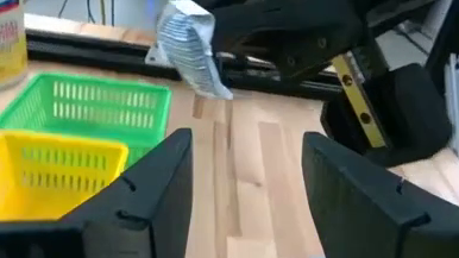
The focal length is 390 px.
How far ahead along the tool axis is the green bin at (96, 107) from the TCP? I'd say 12.4 in.
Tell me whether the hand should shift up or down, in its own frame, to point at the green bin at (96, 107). The gripper should go down.
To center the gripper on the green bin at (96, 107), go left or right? From what I can see, left.
